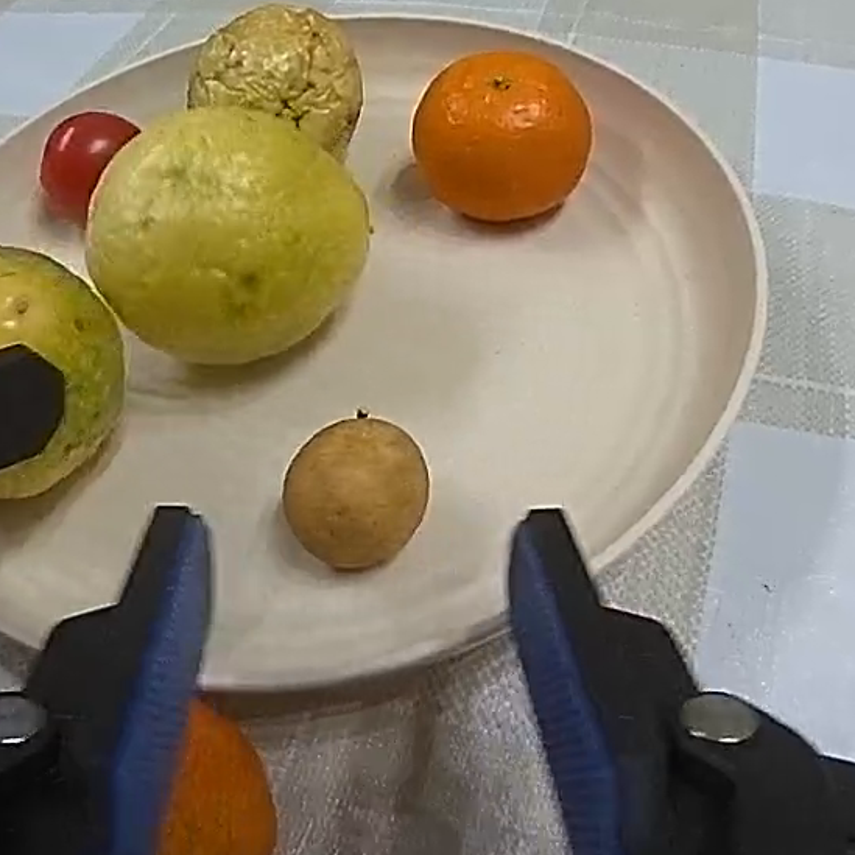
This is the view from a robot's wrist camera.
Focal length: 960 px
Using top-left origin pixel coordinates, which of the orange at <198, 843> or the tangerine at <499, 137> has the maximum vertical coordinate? the orange
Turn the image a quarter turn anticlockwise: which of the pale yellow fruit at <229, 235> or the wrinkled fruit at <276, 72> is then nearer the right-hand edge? the pale yellow fruit
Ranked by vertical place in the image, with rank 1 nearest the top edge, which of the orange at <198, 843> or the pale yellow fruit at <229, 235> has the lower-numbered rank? the pale yellow fruit
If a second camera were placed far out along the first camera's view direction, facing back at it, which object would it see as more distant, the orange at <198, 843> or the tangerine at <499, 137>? the orange
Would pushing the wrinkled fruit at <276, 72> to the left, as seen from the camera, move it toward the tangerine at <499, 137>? no
